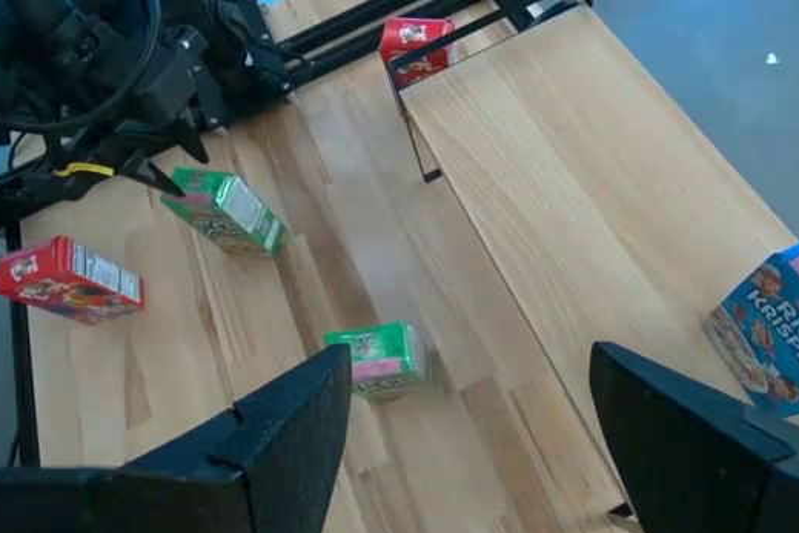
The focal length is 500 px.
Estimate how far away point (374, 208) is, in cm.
59.5
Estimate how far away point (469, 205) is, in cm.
40.7
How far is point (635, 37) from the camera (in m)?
1.704
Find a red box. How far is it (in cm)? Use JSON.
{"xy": [56, 277], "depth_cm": 49.4}
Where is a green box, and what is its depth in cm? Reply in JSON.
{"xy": [220, 206], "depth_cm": 48.5}
